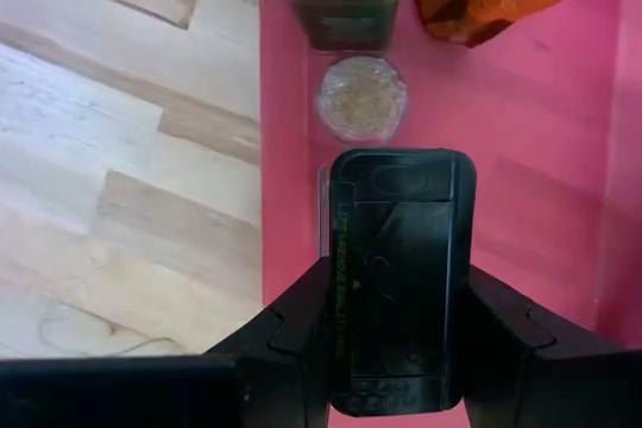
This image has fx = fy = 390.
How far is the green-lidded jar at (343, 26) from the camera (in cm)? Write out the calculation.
True size ≈ 3.9 cm
Opposite edges: (303, 26), (392, 26)
Apparent size = 392 - 303 = 89 px
Depth = focal length * true size / apparent size = 390 * 3.9 / 89 = 17.1 cm
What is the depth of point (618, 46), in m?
0.20
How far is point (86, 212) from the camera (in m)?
0.22
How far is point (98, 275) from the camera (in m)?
0.23
